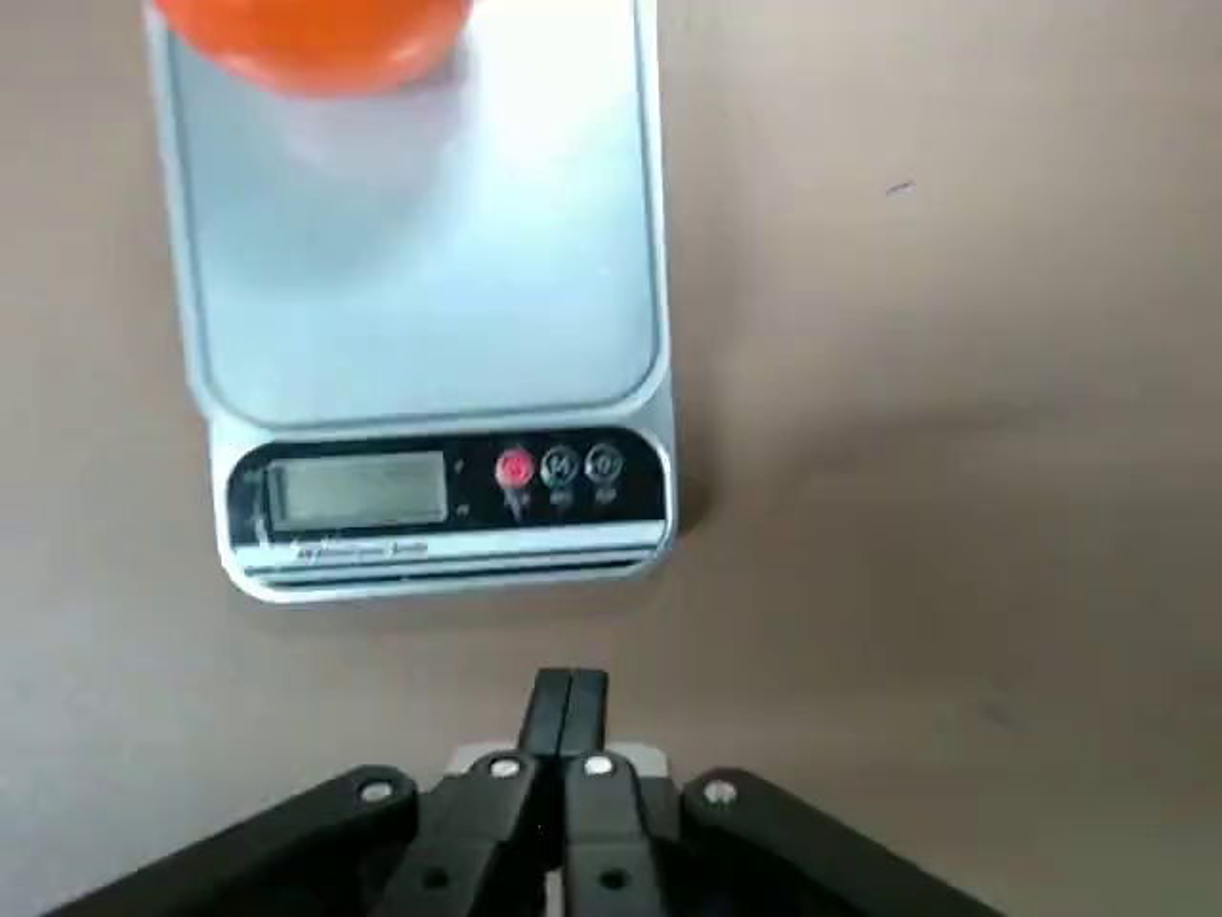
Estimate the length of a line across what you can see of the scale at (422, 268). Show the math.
Real span ≈ 14.3 cm
Edge pixels: (179, 308), (666, 286)
Span in pixels = √((666 − 179)² + (308 − 286)²) = 487 px
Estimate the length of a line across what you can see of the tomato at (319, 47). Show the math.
Real span ≈ 5.9 cm
Edge pixels: (195, 47), (451, 47)
Span in pixels = 451 − 195 = 256 px
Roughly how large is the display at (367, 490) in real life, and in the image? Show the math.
Real span ≈ 5.5 cm
Edge pixels: (272, 496), (446, 486)
Span in pixels = √((446 − 272)² + (496 − 486)²) = 174 px
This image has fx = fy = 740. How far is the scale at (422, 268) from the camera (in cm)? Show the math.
Depth = focal length × real span ÷ span in pixels = 740 × 14.3 ÷ 487 = 21.7 cm
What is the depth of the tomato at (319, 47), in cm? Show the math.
Depth = focal length × real span ÷ span in pixels = 740 × 5.9 ÷ 256 = 17.1 cm
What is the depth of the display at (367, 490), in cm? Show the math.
Depth = focal length × real span ÷ span in pixels = 740 × 5.5 ÷ 174 = 23.4 cm
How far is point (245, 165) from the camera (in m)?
0.213
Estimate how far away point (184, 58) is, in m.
0.208
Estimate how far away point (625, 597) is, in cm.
26.8
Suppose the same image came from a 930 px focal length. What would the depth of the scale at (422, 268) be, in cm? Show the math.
Depth = focal length × real span ÷ span in pixels = 930 × 14.3 ÷ 487 = 27.3 cm
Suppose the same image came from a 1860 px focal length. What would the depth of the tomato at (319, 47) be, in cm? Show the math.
Depth = focal length × real span ÷ span in pixels = 1860 × 5.9 ÷ 256 = 42.9 cm
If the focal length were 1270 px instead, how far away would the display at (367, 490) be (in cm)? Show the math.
Depth = focal length × real span ÷ span in pixels = 1270 × 5.5 ÷ 174 = 40.1 cm
